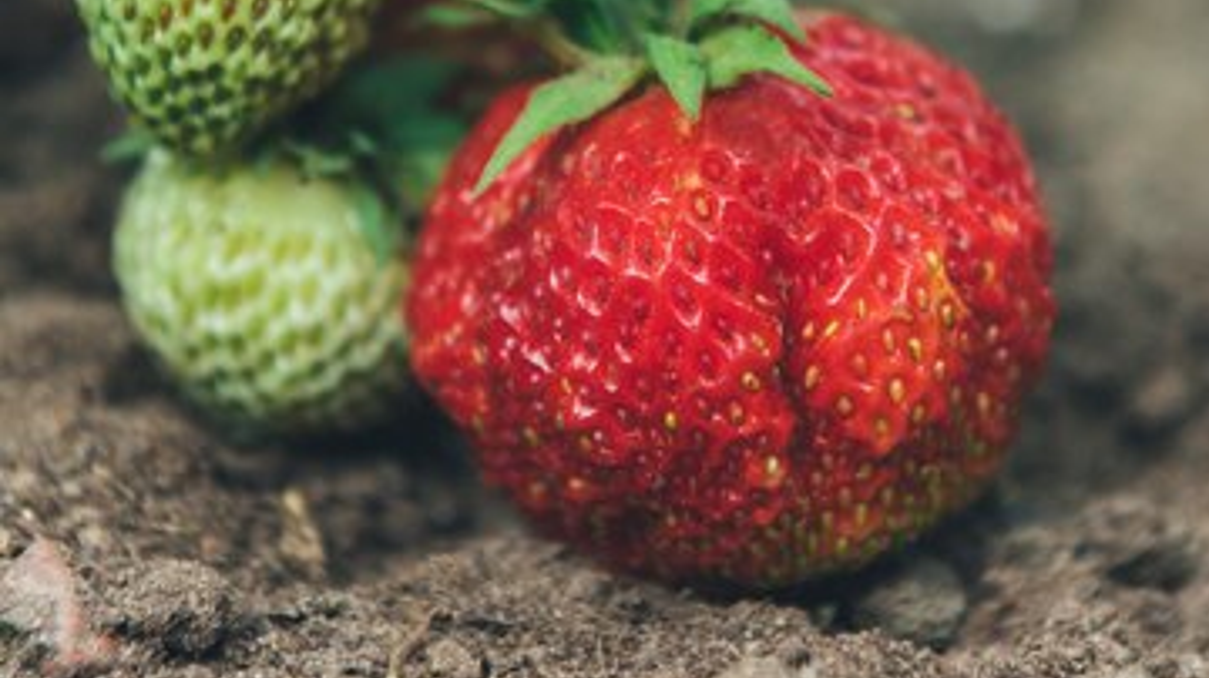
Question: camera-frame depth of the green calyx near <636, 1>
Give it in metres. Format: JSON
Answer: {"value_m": 0.247}

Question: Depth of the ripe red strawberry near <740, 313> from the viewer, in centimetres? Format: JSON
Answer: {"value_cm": 23.1}

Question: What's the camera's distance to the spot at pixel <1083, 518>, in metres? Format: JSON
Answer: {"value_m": 0.253}

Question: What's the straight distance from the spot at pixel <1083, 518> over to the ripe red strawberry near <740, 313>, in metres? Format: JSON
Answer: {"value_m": 0.037}

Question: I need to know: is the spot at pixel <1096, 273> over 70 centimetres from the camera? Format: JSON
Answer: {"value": false}

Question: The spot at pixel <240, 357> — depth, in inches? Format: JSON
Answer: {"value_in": 9.9}

